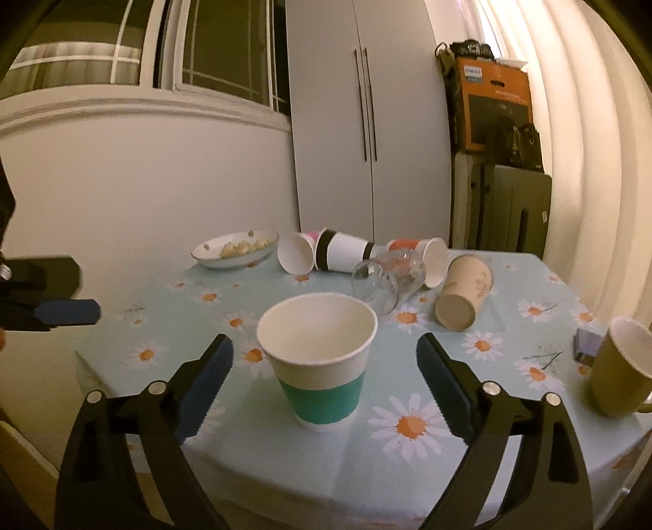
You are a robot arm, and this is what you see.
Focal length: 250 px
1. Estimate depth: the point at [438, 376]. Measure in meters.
0.085 m.
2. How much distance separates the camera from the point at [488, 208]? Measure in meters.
0.924 m.
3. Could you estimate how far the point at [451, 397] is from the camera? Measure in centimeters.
7.2 cm.
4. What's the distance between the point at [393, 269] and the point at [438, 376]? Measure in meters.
0.219 m.
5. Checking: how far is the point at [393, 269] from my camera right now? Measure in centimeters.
29.5 cm.
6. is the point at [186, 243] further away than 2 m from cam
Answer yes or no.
No.
